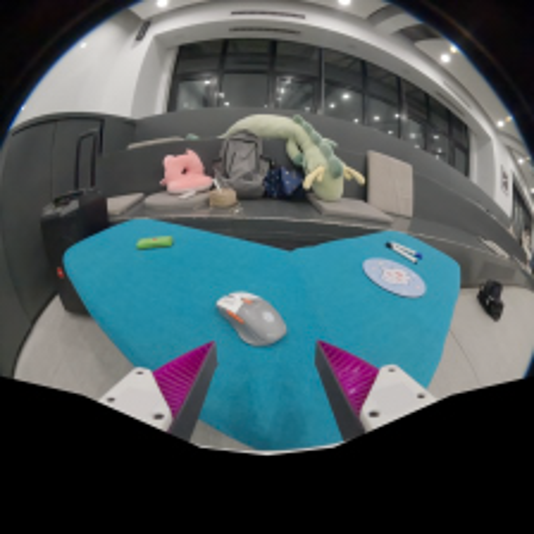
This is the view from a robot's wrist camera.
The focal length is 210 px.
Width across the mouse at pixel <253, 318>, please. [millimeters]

about 61 millimeters

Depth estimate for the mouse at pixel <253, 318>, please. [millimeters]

about 294 millimeters

